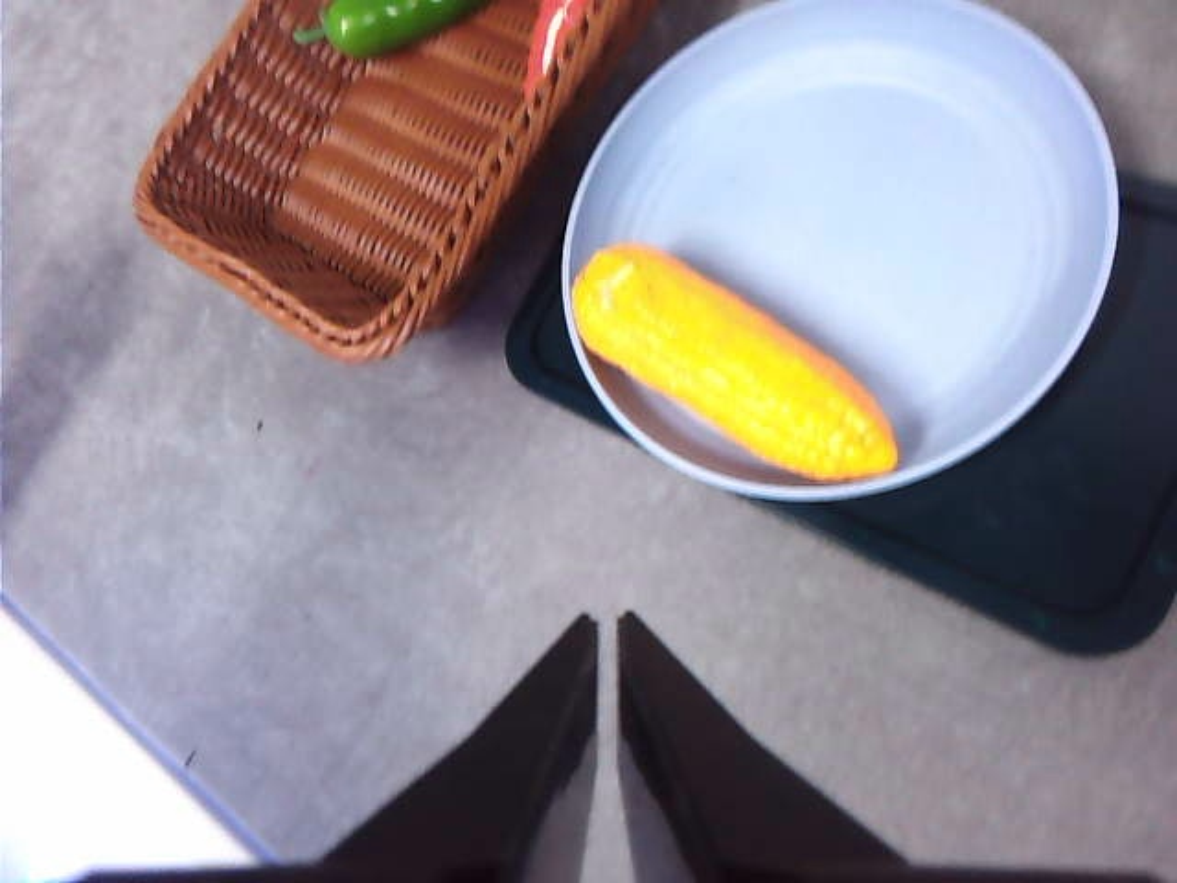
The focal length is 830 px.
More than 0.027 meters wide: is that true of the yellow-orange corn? Yes.
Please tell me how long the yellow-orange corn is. About 0.13 meters.
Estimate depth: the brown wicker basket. About 0.43 meters.
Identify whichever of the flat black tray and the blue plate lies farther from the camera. The blue plate.
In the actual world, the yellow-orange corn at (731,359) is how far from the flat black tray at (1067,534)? About 0.13 meters.
